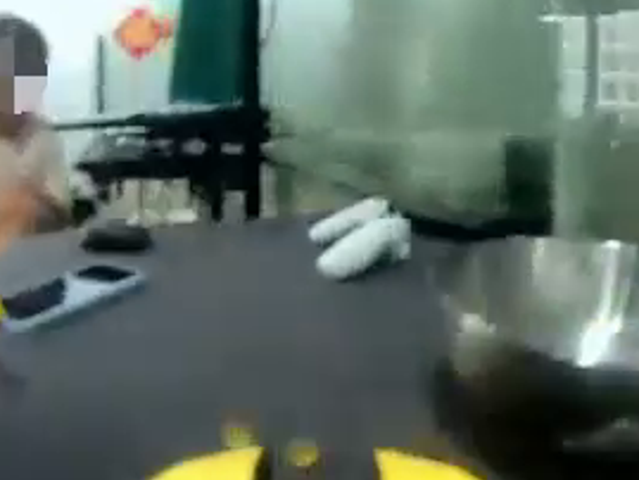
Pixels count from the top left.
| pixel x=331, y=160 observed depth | 131.0cm |
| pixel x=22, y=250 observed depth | 58.9cm |
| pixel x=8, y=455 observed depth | 22.2cm |
